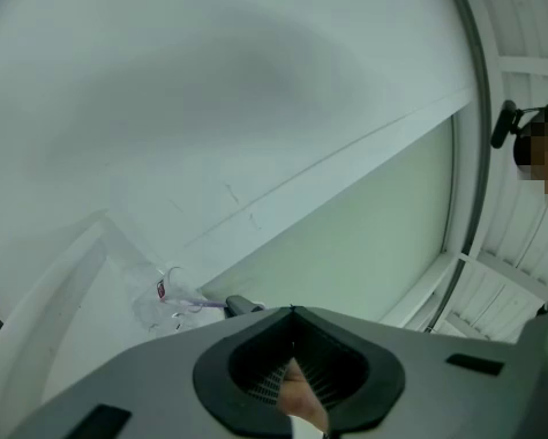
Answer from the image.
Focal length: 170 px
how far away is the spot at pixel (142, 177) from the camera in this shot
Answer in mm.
Roughly 247 mm
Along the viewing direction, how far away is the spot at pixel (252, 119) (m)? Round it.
Roughly 0.28 m
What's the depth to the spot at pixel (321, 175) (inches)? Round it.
Roughly 14 in
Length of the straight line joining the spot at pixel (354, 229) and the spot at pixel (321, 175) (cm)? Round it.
Roughly 44 cm
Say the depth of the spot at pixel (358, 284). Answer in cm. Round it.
Roughly 87 cm
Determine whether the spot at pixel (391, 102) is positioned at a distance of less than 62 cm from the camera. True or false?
True
